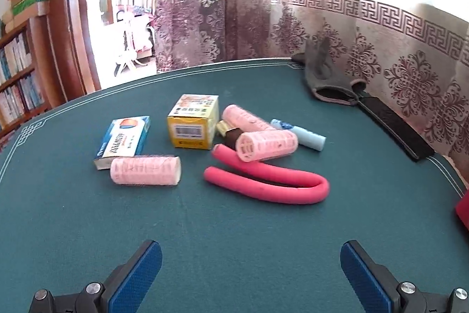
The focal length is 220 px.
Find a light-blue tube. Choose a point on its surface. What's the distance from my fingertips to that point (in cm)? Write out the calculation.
Where the fingertips would meet: pixel (250, 235), depth ≈ 13.1 cm
Light-blue tube: pixel (299, 134), depth ≈ 24.9 cm
Forward = object depth - fingertip depth = 24.9 - 13.1 = 11.8 cm
Right of the fingertips ≈ 5.7 cm
Down from the fingertips ≈ -8.7 cm
Straight-line distance = √(forward² + right² + down²) = √(11.8² + 5.7² + (-8.7)²) = 15.7 cm
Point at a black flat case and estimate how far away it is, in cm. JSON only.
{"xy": [393, 127], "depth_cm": 29.8}
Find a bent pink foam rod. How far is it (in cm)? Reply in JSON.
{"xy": [267, 192], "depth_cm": 19.4}
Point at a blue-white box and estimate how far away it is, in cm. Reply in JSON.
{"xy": [123, 140], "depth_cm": 22.2}
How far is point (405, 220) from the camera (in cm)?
19.0
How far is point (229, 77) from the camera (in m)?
0.38
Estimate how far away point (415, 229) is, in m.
0.18
